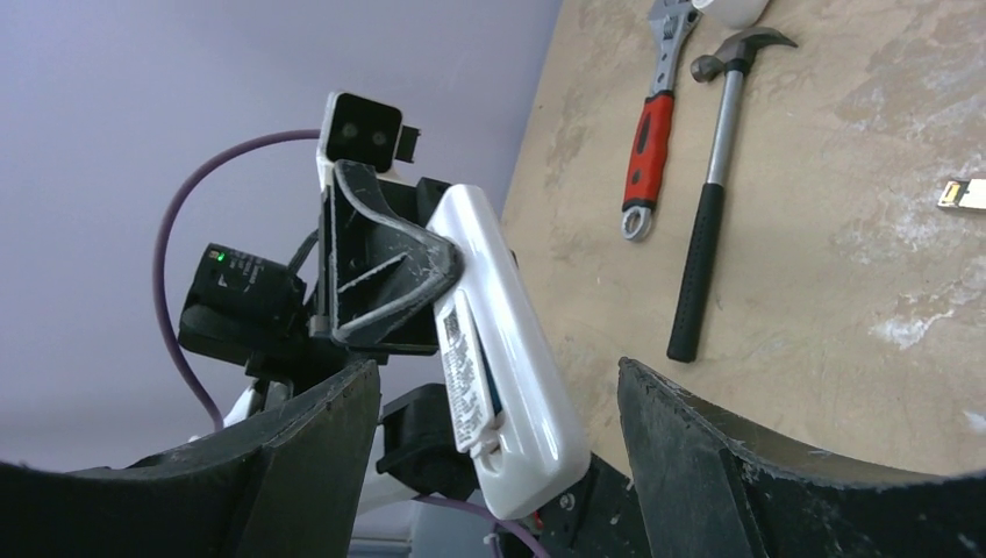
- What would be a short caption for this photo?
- Robot gripper holding a white object near hand tools
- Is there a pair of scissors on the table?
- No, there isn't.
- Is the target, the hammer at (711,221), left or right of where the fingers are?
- Right.
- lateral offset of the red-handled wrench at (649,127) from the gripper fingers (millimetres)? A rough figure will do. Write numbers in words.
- Right: one hundred thirty millimetres.
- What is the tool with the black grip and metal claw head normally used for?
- It is used for driving in nails and pulling them out.
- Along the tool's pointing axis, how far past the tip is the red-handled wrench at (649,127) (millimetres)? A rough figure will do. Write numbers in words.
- Three hundred sixteen millimetres.
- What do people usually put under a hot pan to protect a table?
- A trivet or heatproof mat
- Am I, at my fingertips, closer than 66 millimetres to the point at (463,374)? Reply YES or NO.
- YES.
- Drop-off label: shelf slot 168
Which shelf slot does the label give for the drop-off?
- The label gives shelf slot 168.
